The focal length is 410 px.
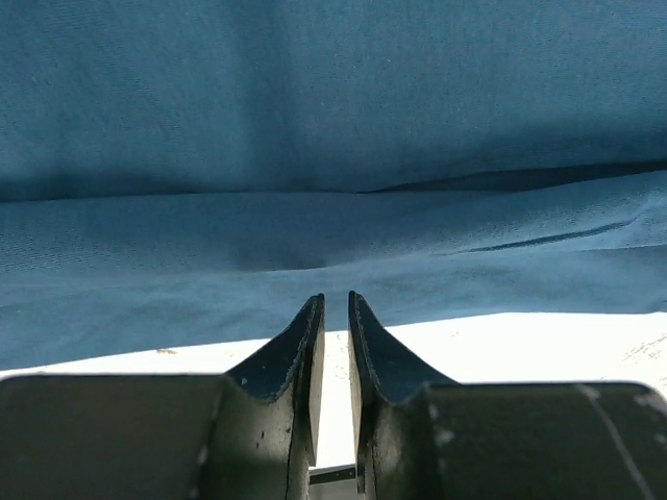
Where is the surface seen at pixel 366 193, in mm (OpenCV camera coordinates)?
(10, -21, 147)

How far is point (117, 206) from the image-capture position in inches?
5.09

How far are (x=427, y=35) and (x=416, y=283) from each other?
0.107m

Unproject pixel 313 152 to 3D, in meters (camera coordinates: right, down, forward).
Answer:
(-0.009, -0.033, 0.137)

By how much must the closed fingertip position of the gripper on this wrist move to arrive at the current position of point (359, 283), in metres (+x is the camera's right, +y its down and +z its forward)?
(0.011, -0.004, 0.036)

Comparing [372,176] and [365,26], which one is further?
[372,176]

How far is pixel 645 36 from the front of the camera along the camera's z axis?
4.75 inches

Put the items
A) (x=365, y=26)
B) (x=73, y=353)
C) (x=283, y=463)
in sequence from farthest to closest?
(x=73, y=353) → (x=365, y=26) → (x=283, y=463)

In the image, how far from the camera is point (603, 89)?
0.431ft

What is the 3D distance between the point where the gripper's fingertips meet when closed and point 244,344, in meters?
0.084

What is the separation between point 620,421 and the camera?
3.2cm

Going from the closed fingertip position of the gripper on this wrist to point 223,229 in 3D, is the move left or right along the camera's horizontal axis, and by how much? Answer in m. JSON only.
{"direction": "left", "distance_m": 0.036}

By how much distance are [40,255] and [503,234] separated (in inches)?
5.76

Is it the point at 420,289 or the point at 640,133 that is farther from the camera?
the point at 420,289

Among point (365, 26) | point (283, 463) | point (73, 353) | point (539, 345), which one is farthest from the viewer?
point (539, 345)

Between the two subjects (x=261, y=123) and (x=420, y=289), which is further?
(x=420, y=289)

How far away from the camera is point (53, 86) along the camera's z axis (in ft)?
0.370

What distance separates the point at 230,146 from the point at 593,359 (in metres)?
0.281

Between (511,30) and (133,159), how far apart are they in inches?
4.73

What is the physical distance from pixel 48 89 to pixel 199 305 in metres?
0.100

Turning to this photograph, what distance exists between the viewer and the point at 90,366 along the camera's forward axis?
20.8 cm

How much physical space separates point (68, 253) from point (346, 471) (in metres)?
0.345

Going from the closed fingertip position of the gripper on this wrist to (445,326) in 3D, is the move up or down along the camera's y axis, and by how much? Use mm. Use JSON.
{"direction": "down", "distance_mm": 23}

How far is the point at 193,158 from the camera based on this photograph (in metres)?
0.132

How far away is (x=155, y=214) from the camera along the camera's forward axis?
130 millimetres

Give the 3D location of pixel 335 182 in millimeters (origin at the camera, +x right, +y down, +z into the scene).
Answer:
(-1, -24, 145)

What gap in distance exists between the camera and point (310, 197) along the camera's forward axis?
141 mm
